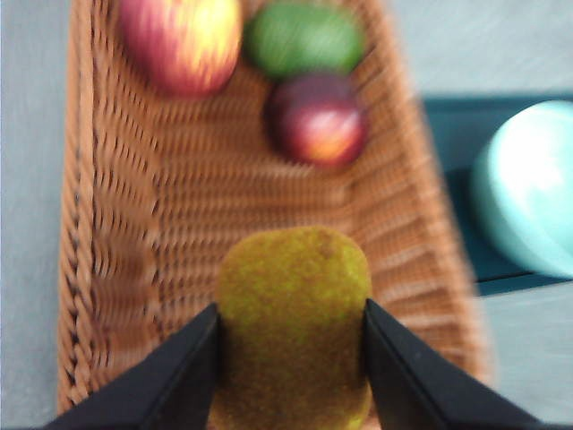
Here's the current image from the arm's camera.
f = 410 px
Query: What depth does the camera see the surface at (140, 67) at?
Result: Roughly 24.6 centimeters.
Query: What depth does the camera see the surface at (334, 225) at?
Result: Roughly 26.8 centimeters.
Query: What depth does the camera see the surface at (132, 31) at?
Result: Roughly 22.9 centimeters.
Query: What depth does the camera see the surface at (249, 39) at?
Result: Roughly 26.4 centimeters.
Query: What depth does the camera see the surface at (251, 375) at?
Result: Roughly 10.6 centimeters.
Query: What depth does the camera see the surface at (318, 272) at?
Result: Roughly 11.3 centimeters.
